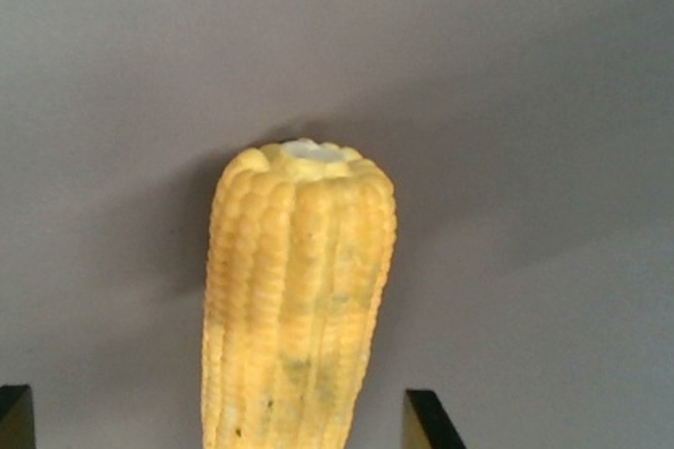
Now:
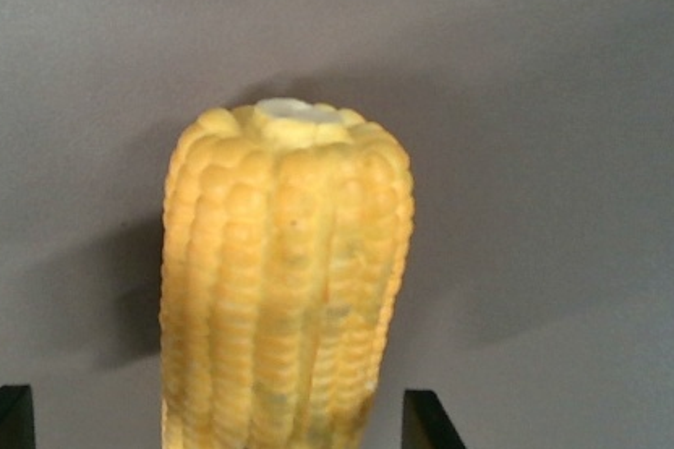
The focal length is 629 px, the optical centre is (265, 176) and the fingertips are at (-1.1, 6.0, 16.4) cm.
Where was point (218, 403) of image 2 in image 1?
[250, 367]
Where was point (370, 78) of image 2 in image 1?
[366, 121]
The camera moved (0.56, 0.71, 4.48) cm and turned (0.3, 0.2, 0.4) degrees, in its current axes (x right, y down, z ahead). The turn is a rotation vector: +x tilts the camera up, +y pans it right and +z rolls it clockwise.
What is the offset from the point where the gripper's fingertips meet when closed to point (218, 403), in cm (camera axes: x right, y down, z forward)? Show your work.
Match in image 1: (250, 367)
Lens distortion: small
Without the rotation = (250, 367) rotated by (-0.3, -0.2, -0.4) degrees = (249, 371)
Disparity in y = 371 - 403 = -32 px
Pixels from centre = 371 - 176 = 195 px
Depth = (focal length * move down - pixels from centre * move ahead) / disparity = (629 * 0.71 - 195 * 4.48) / (-32) = (446.59 - 873.6) / (-32) = -427.01 / (-32) = 13.3 cm
Right of the camera = (x - centre x) * depth / focal length = (218 - 265) * 13.3 / 629 = -1.0 cm
Down from the camera = (y - centre y) * depth / focal length = (403 - 176) * 13.3 / 629 = 4.8 cm
Offset = (right, down, depth) - fingertips = (-1.0, 4.8, 13.3) - (-1.1, 6.0, 16.4) = (0.1, -1.2, -3.1) cm
If I closed now, would that point be between the fingertips? maybe
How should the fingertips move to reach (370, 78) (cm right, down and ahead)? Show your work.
Match in image 1: (366, 121)
Lens distortion: small
Without the rotation = (366, 121) rotated by (-0.3, -0.2, -0.4) degrees = (363, 124)
Disparity in y = 124 - 78 = 46 px
Pixels from centre = 124 - 176 = -52 px
Depth = (focal length * move down - pixels from centre * move ahead) / disparity = (629 * 0.71 - (-52) * 4.48) / 46 = (446.59 - (-232.96)) / 46 = 679.55 / 46 = 14.8 cm
Right of the camera = (x - centre x) * depth / focal length = (370 - 265) * 14.8 / 629 = 2.5 cm
Down from the camera = (y - centre y) * depth / focal length = (78 - 176) * 14.8 / 629 = -2.3 cm
Offset = (right, down, depth) - fingertips = (2.5, -2.3, 14.8) - (-1.1, 6.0, 16.4) = (3.6, -8.3, -1.6) cm
If I closed now, would that point be between the fingertips? no
